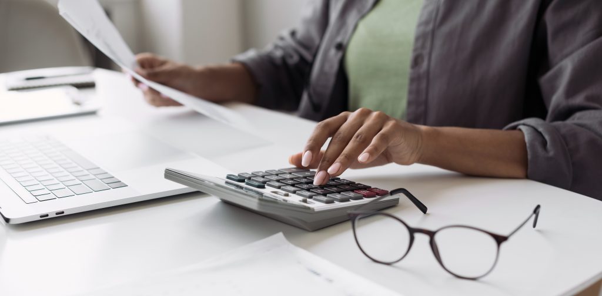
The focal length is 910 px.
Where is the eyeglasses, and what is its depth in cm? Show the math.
Position in the image: (444, 241)
Endpoints: (353, 228), (534, 226)
Apparent span = sqrt((534 - 353)**2 + (228 - 226)**2) = 181 px
True span ~ 14.0 cm
Distance = focal length * true span / apparent span = 910 * 14.0 / 181 = 70.4 cm
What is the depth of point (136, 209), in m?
0.799
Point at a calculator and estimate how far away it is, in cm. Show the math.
Position in the image: (290, 195)
Endpoints: (165, 177), (396, 204)
Apparent span = sqrt((396 - 165)**2 + (204 - 177)**2) = 233 px
True span ~ 19.4 cm
Distance = focal length * true span / apparent span = 910 * 19.4 / 233 = 75.8 cm
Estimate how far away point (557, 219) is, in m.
0.767
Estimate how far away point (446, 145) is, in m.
0.886
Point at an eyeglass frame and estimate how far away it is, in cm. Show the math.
Position in the image: (432, 233)
Endpoints: (351, 221), (533, 226)
Apparent span = sqrt((533 - 351)**2 + (226 - 221)**2) = 182 px
True span ~ 14.0 cm
Distance = focal length * true span / apparent span = 910 * 14.0 / 182 = 70.0 cm
